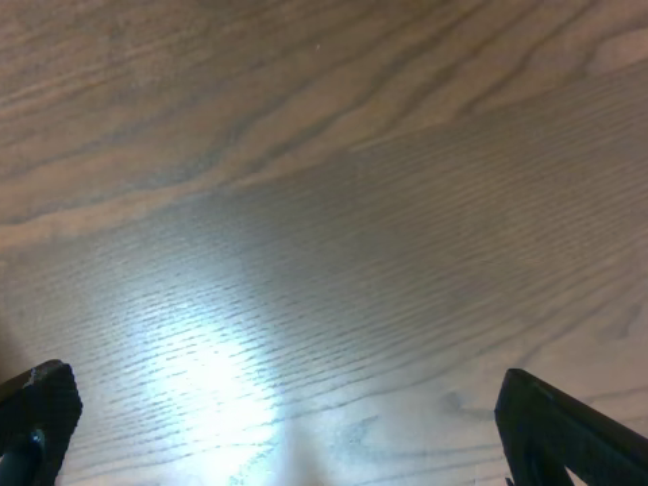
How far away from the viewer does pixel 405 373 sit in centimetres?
30.6

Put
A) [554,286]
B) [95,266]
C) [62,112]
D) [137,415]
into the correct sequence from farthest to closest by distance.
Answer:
[554,286] > [137,415] > [95,266] > [62,112]

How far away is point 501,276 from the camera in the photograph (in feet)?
0.973

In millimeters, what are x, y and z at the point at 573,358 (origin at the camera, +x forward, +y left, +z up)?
(323, -173, -81)

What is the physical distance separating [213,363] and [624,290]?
27.9cm

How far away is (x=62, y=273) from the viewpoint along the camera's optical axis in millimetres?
250

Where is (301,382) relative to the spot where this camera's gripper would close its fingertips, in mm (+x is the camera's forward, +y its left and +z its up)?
(201, 6, -60)

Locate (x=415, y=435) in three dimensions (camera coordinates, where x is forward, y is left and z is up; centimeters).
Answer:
(32.1, -6.4, -13.8)

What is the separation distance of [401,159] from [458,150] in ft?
0.114

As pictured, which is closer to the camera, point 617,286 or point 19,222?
point 19,222

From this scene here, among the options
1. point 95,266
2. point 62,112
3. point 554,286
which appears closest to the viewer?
point 62,112

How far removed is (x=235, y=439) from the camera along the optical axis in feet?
0.983

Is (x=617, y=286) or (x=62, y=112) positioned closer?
(x=62, y=112)

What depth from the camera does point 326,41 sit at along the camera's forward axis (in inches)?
9.45

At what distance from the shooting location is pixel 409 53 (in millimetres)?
249

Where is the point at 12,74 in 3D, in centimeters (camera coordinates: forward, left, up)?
(21.8, 16.7, 9.1)

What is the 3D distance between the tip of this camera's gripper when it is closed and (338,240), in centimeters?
18.2

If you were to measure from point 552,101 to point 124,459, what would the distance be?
35.9 centimetres

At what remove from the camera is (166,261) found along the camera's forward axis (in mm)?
258

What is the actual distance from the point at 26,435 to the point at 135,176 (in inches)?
7.50

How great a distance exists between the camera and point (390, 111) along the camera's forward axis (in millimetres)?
256

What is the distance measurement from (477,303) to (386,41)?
17.3 cm

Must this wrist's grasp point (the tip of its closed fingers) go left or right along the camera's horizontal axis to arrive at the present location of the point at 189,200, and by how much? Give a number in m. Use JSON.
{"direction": "left", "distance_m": 0.070}

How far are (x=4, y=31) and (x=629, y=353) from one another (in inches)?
17.38

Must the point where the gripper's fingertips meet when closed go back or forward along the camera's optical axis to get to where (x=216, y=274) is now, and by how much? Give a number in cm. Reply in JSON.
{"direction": "forward", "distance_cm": 17.1}

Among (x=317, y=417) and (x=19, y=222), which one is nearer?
(x=19, y=222)

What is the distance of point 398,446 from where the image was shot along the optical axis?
0.321 m
